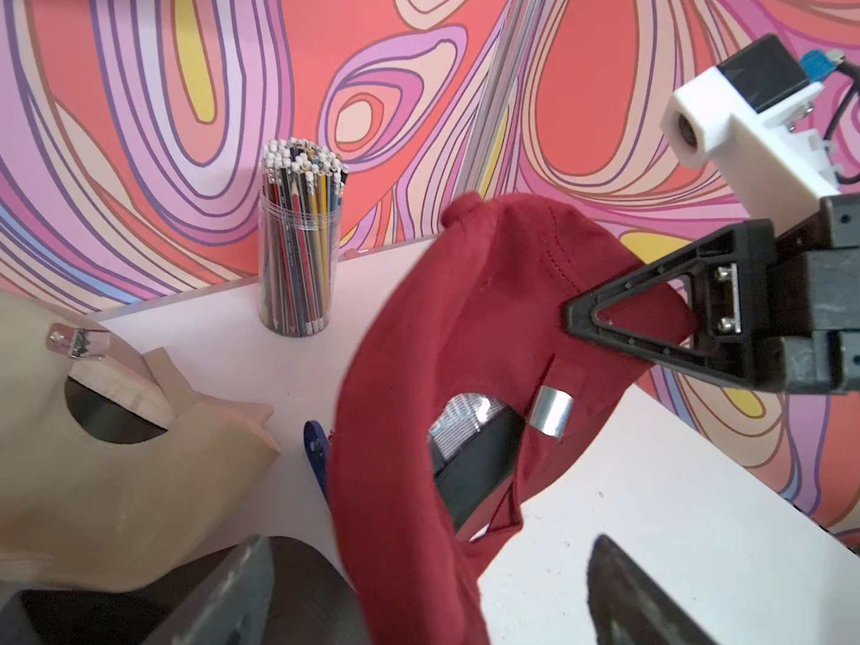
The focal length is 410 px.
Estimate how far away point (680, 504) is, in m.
0.44
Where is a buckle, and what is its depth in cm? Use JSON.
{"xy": [551, 412], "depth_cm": 18.9}
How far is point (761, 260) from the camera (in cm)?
17.5
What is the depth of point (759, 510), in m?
0.46
